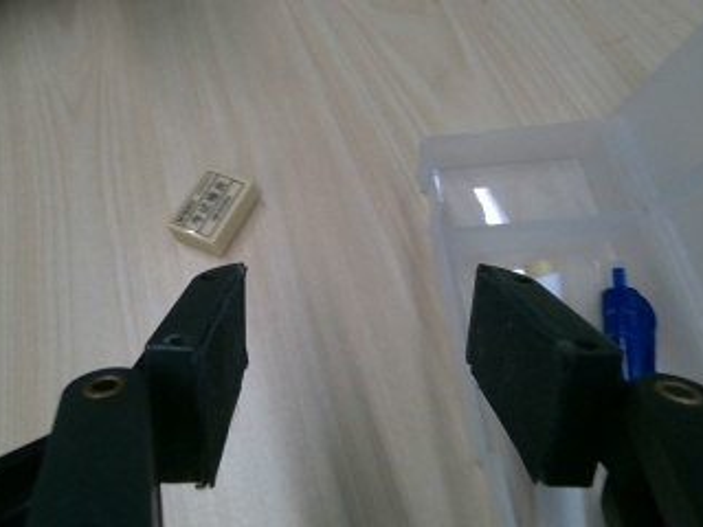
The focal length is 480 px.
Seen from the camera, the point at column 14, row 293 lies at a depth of 7 inches.
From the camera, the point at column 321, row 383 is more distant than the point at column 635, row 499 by 4 inches.
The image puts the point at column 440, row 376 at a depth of 7 inches.
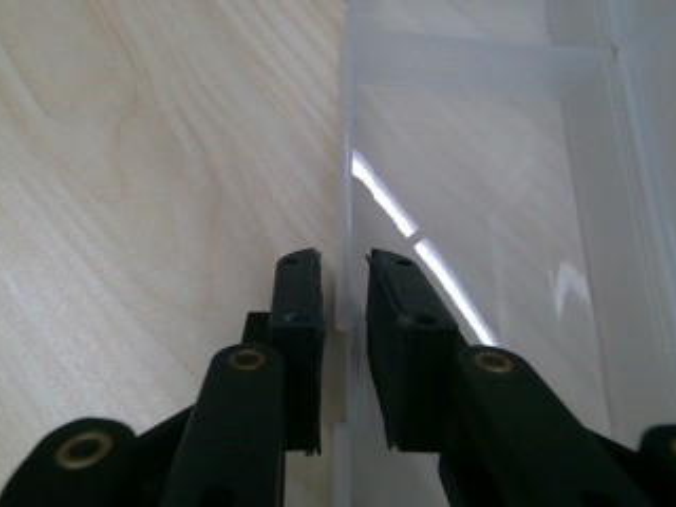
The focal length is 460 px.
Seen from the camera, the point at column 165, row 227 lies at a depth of 5 inches.
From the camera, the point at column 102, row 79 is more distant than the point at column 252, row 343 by 2 inches.
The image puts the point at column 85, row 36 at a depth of 5 inches.
